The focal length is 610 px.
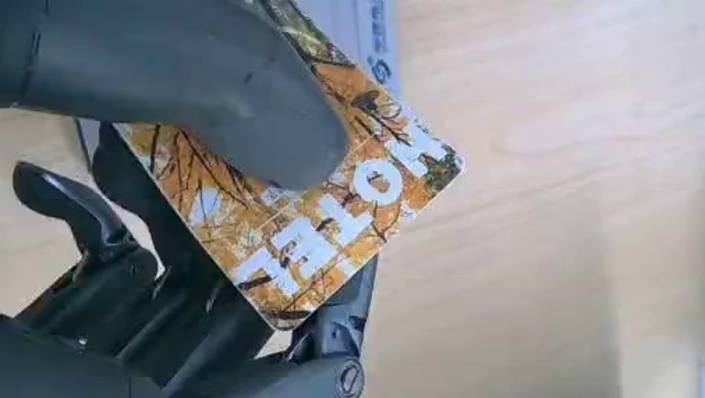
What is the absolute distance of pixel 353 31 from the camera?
0.862 ft

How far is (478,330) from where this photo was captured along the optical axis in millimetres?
345

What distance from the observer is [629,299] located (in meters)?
0.40

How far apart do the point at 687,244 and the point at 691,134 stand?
0.250 ft

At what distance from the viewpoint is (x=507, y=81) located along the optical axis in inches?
12.35

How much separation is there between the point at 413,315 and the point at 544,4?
0.17m

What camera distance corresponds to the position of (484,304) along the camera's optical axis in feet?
1.12

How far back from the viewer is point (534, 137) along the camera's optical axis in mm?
329

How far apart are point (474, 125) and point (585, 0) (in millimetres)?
88

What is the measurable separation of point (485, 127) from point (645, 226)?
14.8 centimetres

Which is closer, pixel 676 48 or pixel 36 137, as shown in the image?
pixel 36 137

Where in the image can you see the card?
(316, 209)

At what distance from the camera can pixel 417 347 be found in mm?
328

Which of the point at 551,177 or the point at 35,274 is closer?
the point at 35,274

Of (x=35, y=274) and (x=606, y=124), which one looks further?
(x=606, y=124)

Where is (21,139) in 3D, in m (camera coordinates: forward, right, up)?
(0.227, -0.127, 0.023)

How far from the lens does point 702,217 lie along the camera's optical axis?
411mm

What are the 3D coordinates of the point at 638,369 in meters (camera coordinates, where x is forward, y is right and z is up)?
(0.422, 0.200, -0.120)
